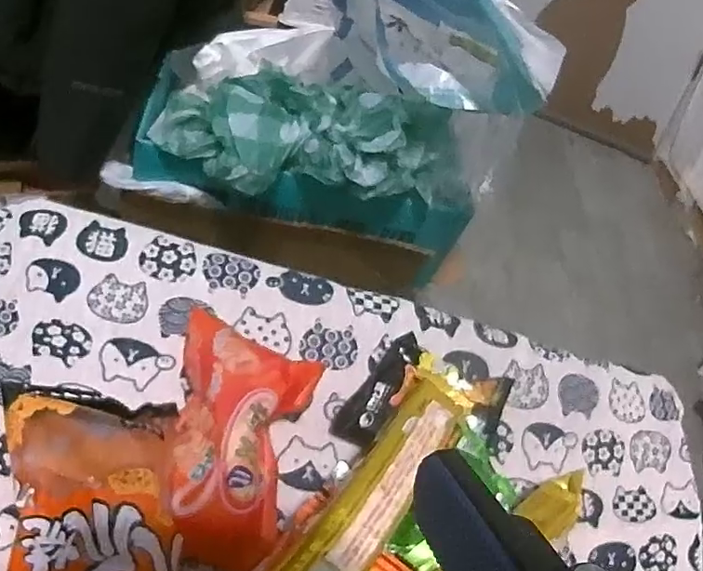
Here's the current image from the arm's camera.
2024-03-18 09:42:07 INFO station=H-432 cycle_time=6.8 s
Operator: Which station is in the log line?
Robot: The station is H-432.
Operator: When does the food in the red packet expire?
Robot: Can't tell from the photo.
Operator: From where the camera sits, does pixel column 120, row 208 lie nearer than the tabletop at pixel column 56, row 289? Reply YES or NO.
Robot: NO
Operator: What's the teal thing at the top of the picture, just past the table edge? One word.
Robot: Box
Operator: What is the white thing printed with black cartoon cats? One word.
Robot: Tablecloth
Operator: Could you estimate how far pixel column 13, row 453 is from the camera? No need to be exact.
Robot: Roughly 24 centimeters from the viewpoint.
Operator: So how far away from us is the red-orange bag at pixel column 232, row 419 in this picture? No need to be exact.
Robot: 30 centimeters, roughly.
